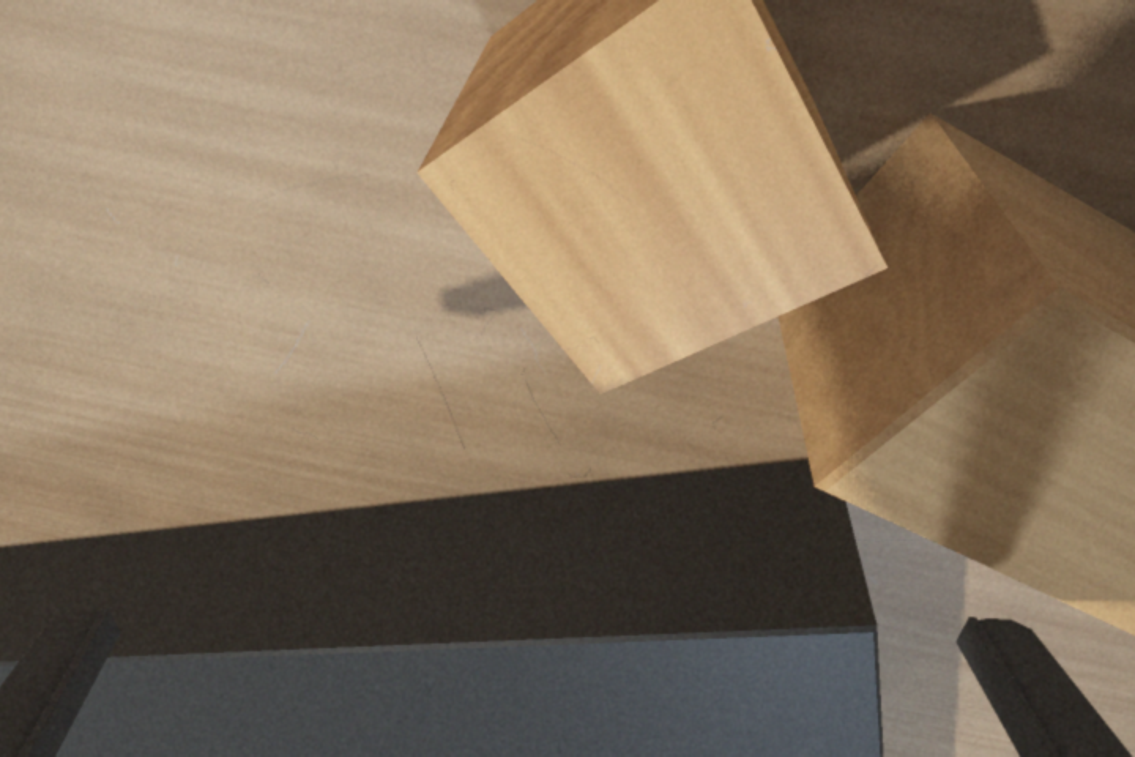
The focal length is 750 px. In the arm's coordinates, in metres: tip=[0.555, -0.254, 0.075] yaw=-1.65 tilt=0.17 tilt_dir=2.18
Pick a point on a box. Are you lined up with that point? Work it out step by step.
Box: at (434, 628)
Going straight down, the gripper lands at: (569, 343)
Error right in the picture ≈ -0.022 m
Error up in the picture ≈ -0.047 m
Picture right, in the arm's axes = (cos(yaw), sin(yaw)) = (cos(-1.65), sin(-1.65)) = (-0.079, -0.997)
Picture up, in the arm's axes = (-sin(yaw), cos(yaw)) = (0.997, -0.079)
Move = error right * picture right + error up * picture up = -0.022 * (-0.079, -0.997) + (-0.047) * (0.997, -0.079) = (-0.045, 0.026) m
Target = tip + move = (0.555, -0.254) + (-0.045, 0.026) = (0.510, -0.228) m
Distance to move = sqrt((-0.045)^2 + 0.026^2) = 0.052 m
Lined up (within 0.02 m)? 0.052 >= 0.02, so no
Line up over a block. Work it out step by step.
Block: at (648, 177)
Going straight down, the gripper lands at: (569, 343)
Error right in the picture ≈ 0.009 m
Error up in the picture ≈ 0.055 m
Picture right, in the arm's axes = (cos(yaw), sin(yaw)) = (cos(-1.65), sin(-1.65)) = (-0.079, -0.997)
Picture up, in the arm's axes = (-sin(yaw), cos(yaw)) = (0.997, -0.079)
Move = error right * picture right + error up * picture up = 0.009 * (-0.079, -0.997) + 0.055 * (0.997, -0.079) = (0.054, -0.013) m
Target = tip + move = (0.555, -0.254) + (0.054, -0.013) = (0.609, -0.267) m
Distance to move = sqrt(0.054^2 + (-0.013)^2) = 0.056 m
Lined up before the move (within 0.02 m)? 0.056 >= 0.02, so no
